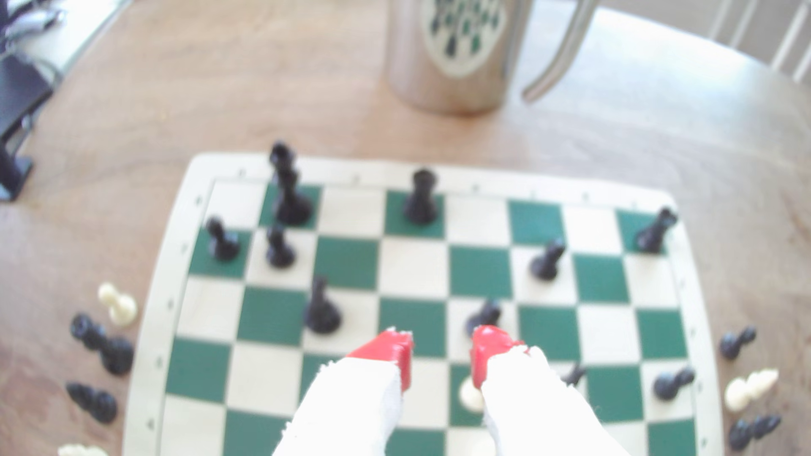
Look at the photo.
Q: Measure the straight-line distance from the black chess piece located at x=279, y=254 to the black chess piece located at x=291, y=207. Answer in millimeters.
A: 31 millimetres
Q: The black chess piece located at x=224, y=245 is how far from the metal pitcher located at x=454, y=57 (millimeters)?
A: 190 millimetres
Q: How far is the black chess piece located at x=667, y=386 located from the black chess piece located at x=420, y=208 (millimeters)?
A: 178 millimetres
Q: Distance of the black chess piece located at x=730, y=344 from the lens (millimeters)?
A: 272 millimetres
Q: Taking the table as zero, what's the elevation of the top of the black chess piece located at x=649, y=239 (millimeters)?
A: 34 millimetres
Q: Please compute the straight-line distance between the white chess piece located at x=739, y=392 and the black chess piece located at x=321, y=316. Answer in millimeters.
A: 251 millimetres
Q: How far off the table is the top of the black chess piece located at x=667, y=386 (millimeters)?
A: 30 millimetres
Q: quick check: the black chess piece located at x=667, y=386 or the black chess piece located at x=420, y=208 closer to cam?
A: the black chess piece located at x=667, y=386
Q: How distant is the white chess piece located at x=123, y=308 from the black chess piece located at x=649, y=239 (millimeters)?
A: 325 millimetres
